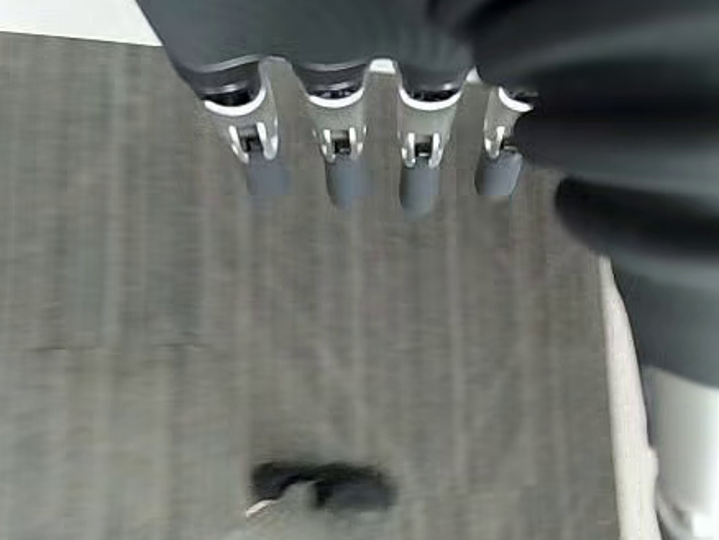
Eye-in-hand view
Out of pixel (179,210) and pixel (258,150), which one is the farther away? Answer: pixel (179,210)
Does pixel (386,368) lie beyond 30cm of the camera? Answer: yes
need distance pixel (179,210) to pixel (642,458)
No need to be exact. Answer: 73cm
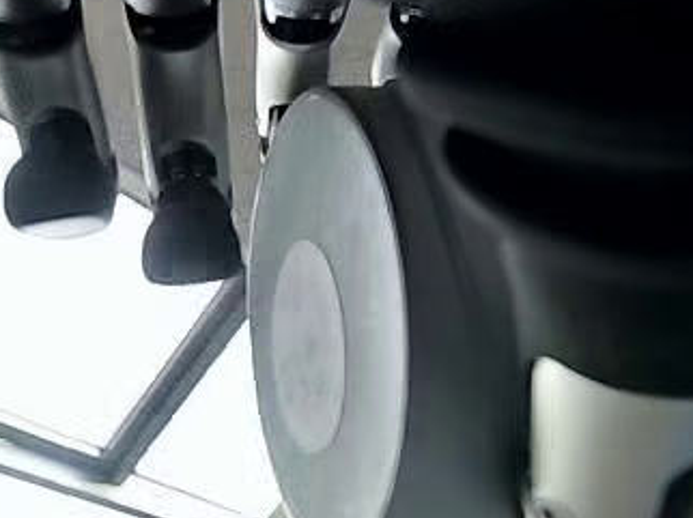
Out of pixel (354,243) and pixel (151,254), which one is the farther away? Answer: pixel (151,254)
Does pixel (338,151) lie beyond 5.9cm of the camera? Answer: yes
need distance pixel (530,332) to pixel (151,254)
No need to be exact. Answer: 9cm
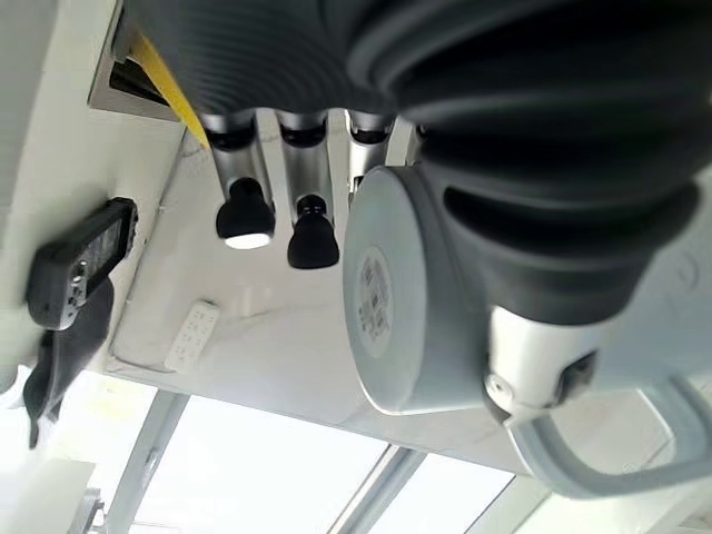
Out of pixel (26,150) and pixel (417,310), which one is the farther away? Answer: pixel (26,150)
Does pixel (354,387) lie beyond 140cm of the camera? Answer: no
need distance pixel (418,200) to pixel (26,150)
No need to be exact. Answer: 31cm
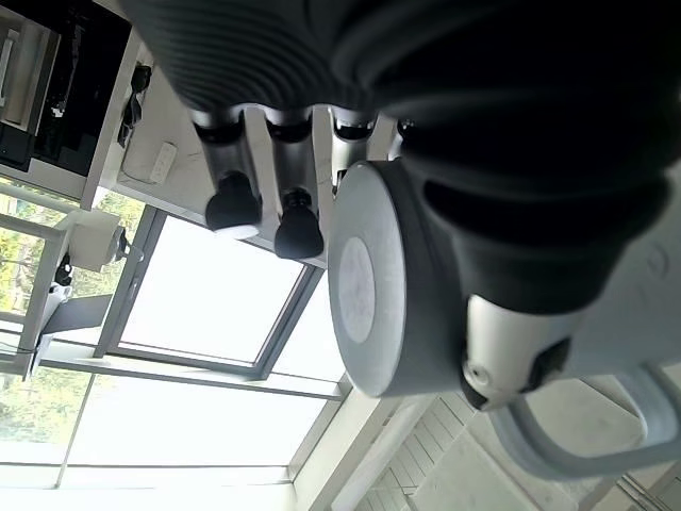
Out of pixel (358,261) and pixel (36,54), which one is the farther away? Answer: pixel (36,54)
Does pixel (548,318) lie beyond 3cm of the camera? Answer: yes
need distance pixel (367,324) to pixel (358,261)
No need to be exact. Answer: 2cm
